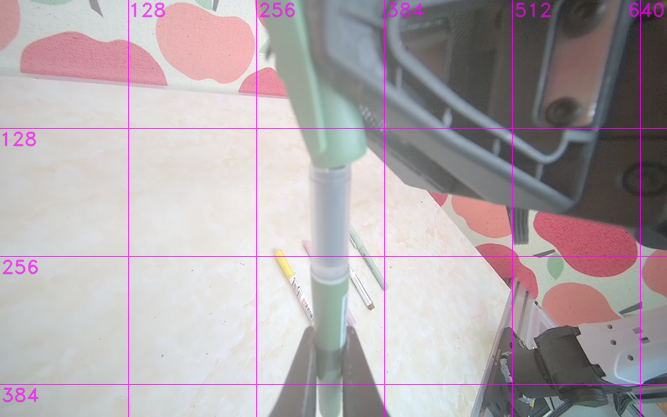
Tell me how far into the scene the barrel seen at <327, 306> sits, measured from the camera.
roughly 7.1 cm
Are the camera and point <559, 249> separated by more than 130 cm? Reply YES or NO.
NO
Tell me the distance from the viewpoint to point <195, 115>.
roughly 43.9 cm
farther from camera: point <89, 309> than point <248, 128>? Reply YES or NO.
NO
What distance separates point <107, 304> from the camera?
roughly 23.3 cm
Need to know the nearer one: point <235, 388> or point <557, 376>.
point <235, 388>
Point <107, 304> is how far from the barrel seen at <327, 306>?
roughly 28.1 cm
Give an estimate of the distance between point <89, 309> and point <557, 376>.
roughly 60.0 cm
